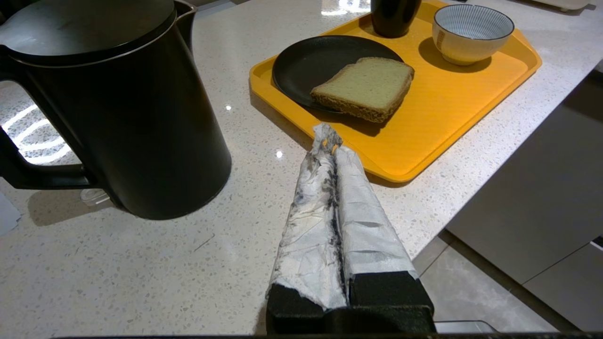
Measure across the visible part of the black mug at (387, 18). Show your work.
True size ~ 7.0 cm
Opposite edges: (372, 18), (413, 18)
Apparent size = 413 - 372 = 41 px
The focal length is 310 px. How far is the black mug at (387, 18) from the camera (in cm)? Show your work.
Distance = focal length * true size / apparent size = 310 * 7.0 / 41 = 52.9 cm
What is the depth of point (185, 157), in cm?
28.6
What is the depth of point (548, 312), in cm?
100.9
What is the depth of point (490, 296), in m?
1.064
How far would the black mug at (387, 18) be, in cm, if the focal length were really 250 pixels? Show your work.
Distance = focal length * true size / apparent size = 250 * 7.0 / 41 = 42.7 cm
